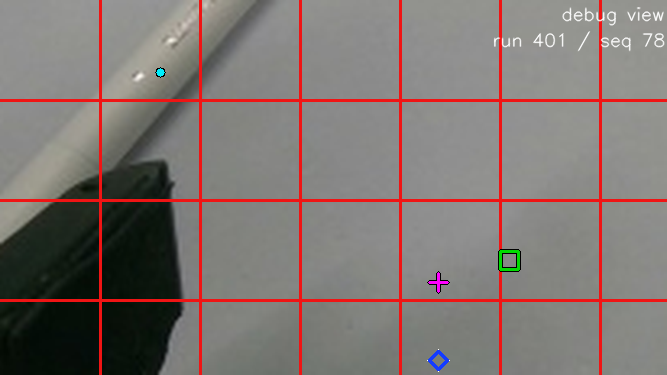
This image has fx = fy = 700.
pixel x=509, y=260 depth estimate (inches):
5.4
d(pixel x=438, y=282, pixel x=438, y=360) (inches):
0.6
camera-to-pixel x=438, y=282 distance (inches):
5.3
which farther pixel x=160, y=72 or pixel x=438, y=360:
pixel x=160, y=72
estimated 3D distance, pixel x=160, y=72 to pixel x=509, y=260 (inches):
3.3
